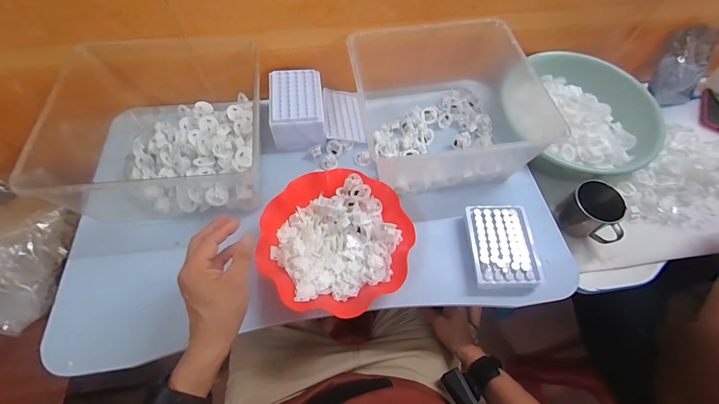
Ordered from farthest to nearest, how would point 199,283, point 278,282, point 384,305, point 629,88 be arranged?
point 629,88 > point 384,305 > point 278,282 > point 199,283

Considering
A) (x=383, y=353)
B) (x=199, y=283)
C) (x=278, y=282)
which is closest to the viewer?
(x=199, y=283)

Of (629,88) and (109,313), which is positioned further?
(629,88)

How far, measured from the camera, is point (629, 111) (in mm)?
638

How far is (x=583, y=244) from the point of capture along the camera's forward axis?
59.4 centimetres

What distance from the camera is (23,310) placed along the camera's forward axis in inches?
23.82

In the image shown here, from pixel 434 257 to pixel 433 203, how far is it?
0.100 metres

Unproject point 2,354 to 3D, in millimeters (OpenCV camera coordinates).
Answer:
(-635, 272, 565)

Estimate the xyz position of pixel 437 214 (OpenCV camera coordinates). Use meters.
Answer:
(0.137, 0.022, 0.556)

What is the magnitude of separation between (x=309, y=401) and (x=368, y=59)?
1.952ft

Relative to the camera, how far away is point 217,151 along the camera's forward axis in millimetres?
506

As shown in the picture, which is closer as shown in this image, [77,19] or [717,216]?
[77,19]

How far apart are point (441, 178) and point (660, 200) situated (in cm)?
46.2

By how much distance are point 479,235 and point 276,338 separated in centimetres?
40.4

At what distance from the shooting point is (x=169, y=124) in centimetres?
61.8

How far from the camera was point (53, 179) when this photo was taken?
0.784m

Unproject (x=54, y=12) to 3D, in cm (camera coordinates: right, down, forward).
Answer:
(-47.0, -29.3, 48.9)

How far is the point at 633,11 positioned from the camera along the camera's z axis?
2.295ft

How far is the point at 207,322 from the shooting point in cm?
33.5

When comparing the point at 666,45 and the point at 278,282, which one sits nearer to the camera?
the point at 278,282

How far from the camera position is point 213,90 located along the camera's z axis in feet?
2.094

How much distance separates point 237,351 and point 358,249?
1.024ft

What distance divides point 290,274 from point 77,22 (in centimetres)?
52.9
